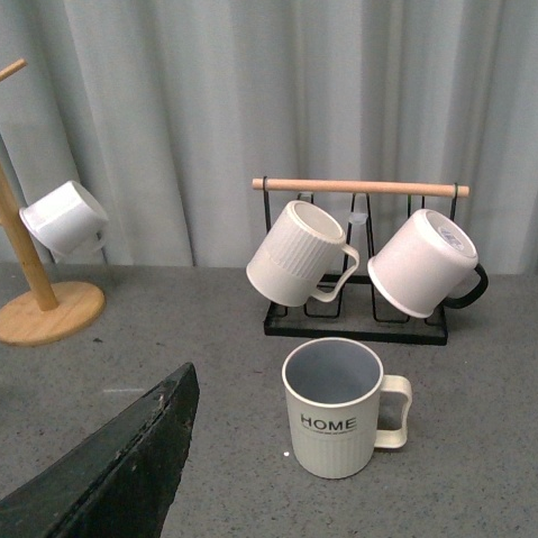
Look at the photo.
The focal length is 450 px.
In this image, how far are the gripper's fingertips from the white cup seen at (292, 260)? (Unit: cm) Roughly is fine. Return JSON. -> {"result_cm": 39}
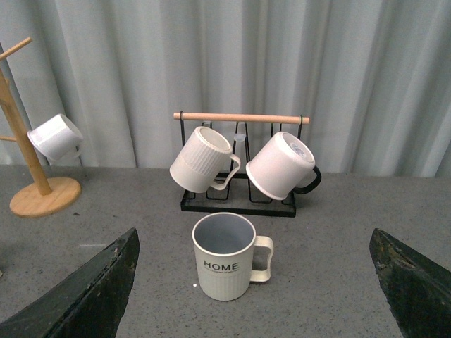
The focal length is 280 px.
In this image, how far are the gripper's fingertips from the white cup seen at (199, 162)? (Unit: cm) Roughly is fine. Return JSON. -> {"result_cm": 39}
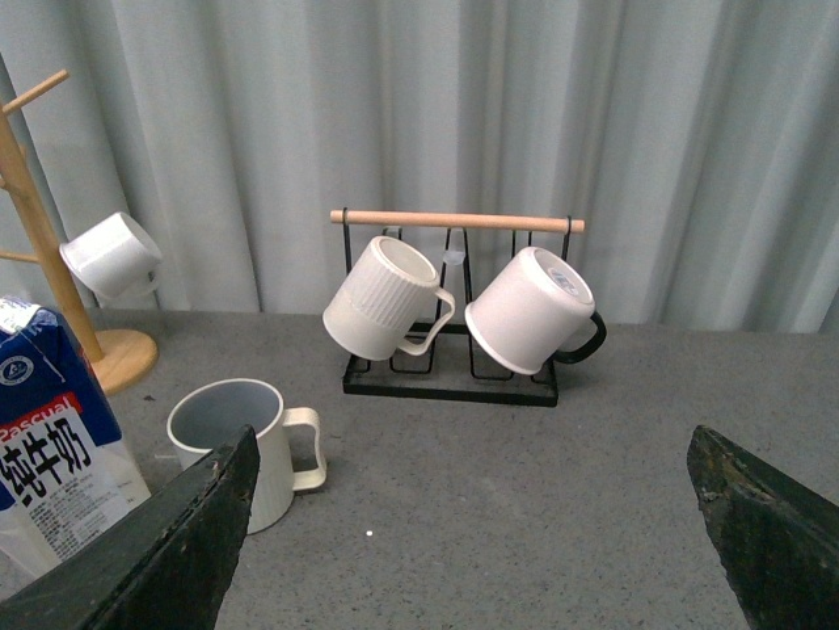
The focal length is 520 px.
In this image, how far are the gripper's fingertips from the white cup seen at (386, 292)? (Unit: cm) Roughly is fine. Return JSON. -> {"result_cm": 38}
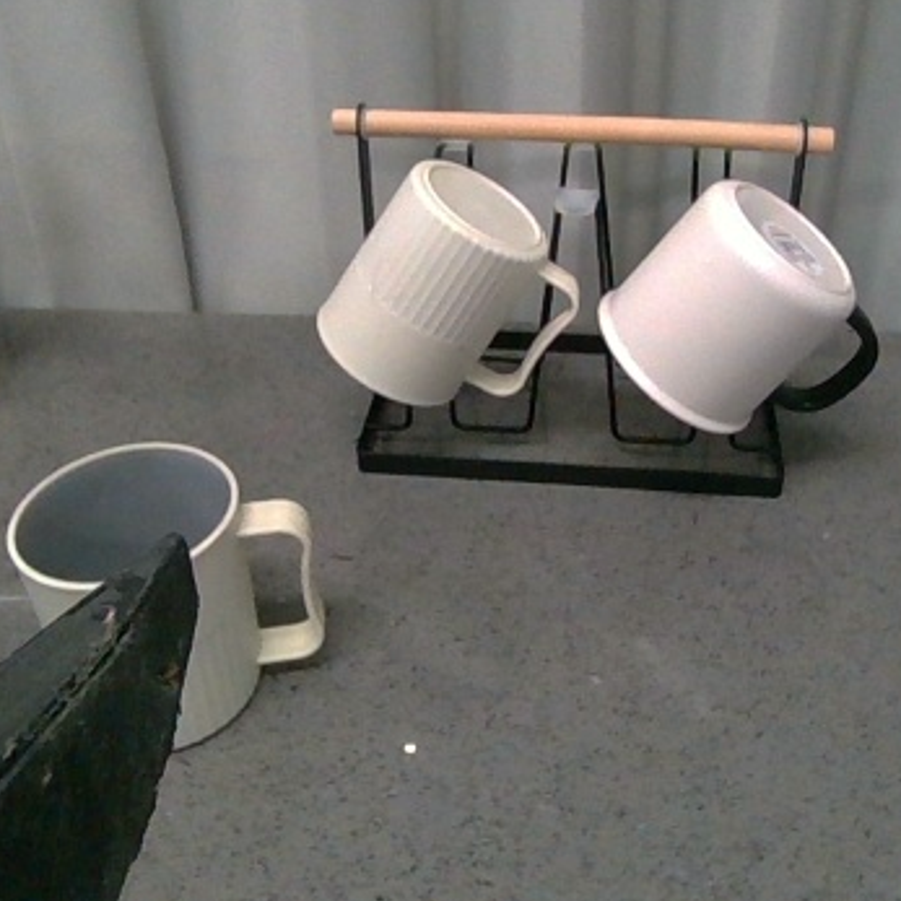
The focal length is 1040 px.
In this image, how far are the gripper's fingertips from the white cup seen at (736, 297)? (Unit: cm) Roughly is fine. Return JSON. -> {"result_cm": 37}
